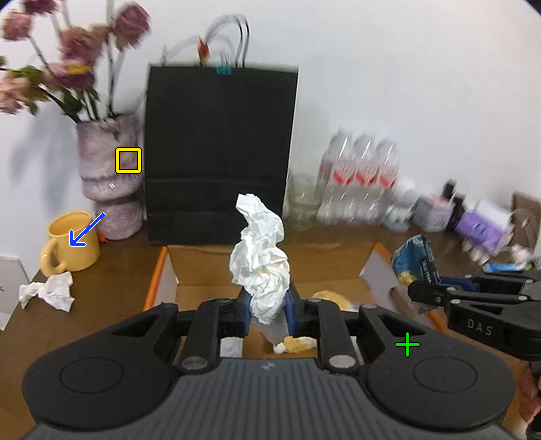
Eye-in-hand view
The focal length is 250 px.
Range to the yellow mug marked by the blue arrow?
About 32.6 centimeters.
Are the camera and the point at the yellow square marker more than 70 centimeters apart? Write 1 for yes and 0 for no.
0
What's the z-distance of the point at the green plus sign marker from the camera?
About 6.1 centimeters.
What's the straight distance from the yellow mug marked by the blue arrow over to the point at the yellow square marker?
About 18.1 centimeters.
